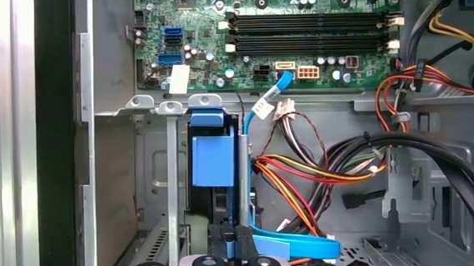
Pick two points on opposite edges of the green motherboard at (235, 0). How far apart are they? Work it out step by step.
Actual size ≈ 24.4 cm
Opposite edges: (135, 0), (400, 0)
Apparent size = 400 − 135 = 265 px
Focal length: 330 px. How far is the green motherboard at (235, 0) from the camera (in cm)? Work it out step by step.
Depth = focal length × actual size / apparent size = 330 × 24.4 / 265 = 30.4 cm
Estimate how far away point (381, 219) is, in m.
0.32
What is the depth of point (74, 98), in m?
0.16
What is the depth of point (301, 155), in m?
0.29
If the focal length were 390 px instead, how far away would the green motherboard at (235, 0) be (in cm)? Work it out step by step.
Depth = focal length × actual size / apparent size = 390 × 24.4 / 265 = 35.9 cm
